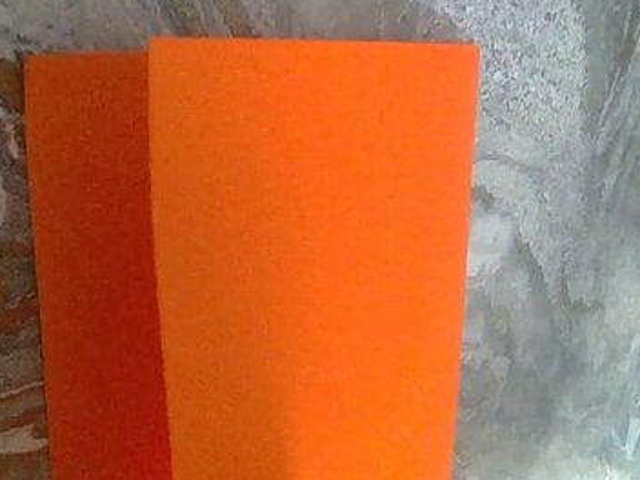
how far between the spot at (266,470) and the spot at (451,79)
I need it in inches. Use a full sentence. The straight-line distance between the spot at (266,470) and the spot at (451,79) is 2.9 inches.
Range to the spot at (451,79)? I need it in inches. Use a full sentence. The camera sees the spot at (451,79) at a depth of 5.0 inches.
what depth is the spot at (459,139) at
I need it in inches. Use a full sentence. Relative to the camera, the spot at (459,139) sits at a depth of 5.2 inches.
Which one is closer to the lens, the spot at (631,64) or the spot at (266,470), in this image? Use a full sentence. Between the spot at (266,470) and the spot at (631,64), the nearer to the camera turns out to be the spot at (266,470).
